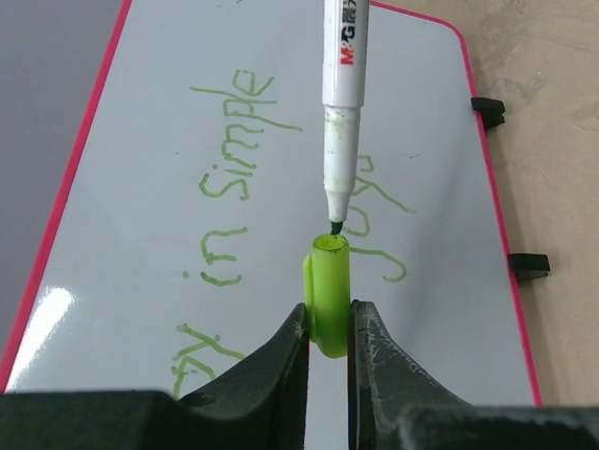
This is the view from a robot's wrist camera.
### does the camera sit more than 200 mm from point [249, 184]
yes

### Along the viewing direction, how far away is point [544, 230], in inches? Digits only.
13.0

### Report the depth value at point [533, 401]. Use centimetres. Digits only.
26.2

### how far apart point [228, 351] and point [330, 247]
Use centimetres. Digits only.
14.4

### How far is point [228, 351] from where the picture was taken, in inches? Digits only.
9.8

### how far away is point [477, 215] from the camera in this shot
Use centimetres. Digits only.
32.7

